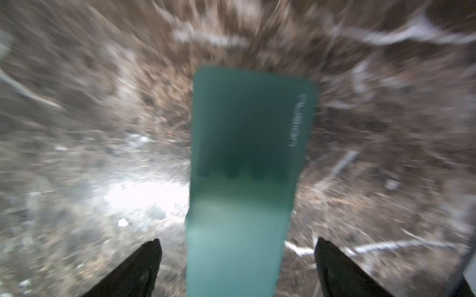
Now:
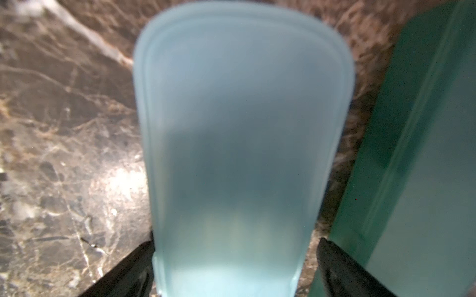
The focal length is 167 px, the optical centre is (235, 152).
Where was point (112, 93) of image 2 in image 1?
[37, 117]
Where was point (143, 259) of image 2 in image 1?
on the gripper
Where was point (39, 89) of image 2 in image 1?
out of view
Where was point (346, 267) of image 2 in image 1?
on the gripper
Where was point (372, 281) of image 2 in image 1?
on the gripper
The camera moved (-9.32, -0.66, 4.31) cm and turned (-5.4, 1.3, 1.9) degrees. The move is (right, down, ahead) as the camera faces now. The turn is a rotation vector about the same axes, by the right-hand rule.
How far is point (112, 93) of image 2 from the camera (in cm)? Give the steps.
In image 1: (37, 117)
Lens distortion: small
Corrected for the turn = (37, 117) rotated by (5.4, -1.3, -1.9) degrees = (21, 106)
Disparity in x = 21 - 112 = -91 px
Pixels from centre = 21 - 235 = -214 px
Depth = (focal length * move right - pixels from centre * move ahead) / disparity = (167 * (-9.32) - (-214) * 4.31) / (-91) = (-1556.44 - (-922.34)) / (-91) = -634.1 / (-91) = 7.0 cm
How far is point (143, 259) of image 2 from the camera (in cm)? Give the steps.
In image 1: it moves with the camera, so can't triangulate
Depth: about 8.0 cm
